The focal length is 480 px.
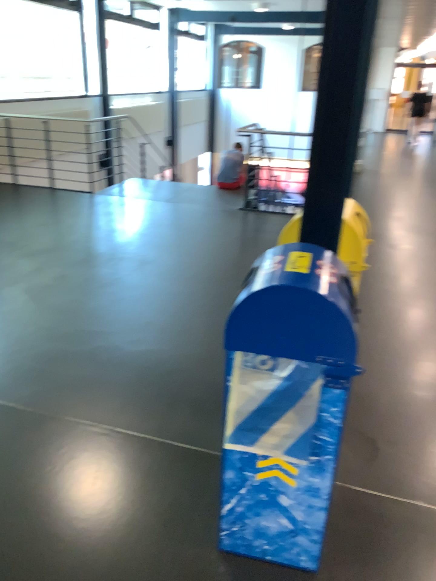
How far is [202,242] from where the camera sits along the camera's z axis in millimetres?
4883

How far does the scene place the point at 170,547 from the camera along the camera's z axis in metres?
1.74

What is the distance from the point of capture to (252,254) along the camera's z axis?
4422 mm

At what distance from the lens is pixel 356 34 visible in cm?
156

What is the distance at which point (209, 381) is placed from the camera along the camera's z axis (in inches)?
108

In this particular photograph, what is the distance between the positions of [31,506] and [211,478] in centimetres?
73

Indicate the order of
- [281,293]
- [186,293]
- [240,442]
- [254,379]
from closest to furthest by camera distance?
[281,293] → [254,379] → [240,442] → [186,293]

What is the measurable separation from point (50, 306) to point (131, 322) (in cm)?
66

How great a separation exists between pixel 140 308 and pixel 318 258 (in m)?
2.21

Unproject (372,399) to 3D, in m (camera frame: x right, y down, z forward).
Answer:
(0.85, 0.63, 2.61)

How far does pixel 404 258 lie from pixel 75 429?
357 cm

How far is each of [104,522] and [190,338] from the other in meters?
1.45

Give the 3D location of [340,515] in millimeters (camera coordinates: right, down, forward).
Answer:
(490, 918, 1905)

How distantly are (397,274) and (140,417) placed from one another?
286 cm

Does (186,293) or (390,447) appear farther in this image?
(186,293)

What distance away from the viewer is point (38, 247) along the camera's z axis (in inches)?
185

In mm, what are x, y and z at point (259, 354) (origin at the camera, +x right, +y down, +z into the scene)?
(121, 202, 1385)

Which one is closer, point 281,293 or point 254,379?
point 281,293

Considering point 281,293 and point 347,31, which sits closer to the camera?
point 281,293

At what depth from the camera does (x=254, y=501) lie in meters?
1.62

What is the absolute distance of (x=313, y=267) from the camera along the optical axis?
142 centimetres

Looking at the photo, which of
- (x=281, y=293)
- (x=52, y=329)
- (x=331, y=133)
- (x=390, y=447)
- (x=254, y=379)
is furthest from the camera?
(x=52, y=329)

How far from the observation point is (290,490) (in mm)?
1557
